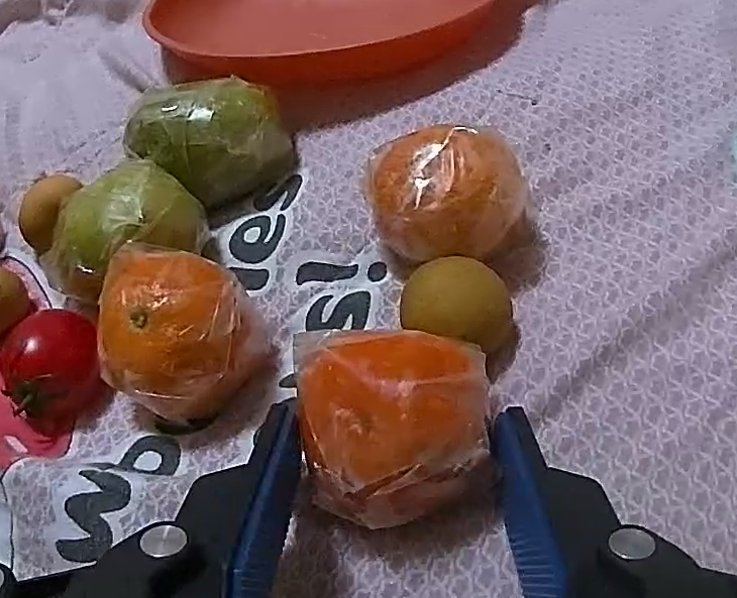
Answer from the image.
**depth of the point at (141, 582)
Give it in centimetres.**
6.8 centimetres

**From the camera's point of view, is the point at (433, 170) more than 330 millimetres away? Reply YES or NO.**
NO

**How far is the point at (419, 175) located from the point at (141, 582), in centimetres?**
11.1 centimetres

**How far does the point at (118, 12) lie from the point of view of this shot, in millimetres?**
292 millimetres

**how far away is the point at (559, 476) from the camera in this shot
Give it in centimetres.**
9.2 centimetres

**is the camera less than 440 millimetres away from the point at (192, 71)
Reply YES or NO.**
YES

